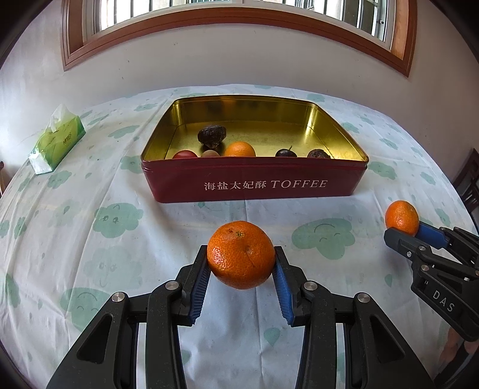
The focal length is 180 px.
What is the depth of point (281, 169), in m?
0.16
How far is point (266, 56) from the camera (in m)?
0.48
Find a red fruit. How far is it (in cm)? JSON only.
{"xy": [185, 153], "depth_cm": 18.8}
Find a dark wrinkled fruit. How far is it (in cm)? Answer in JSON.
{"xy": [212, 135], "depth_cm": 22.1}
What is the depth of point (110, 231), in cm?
14.9
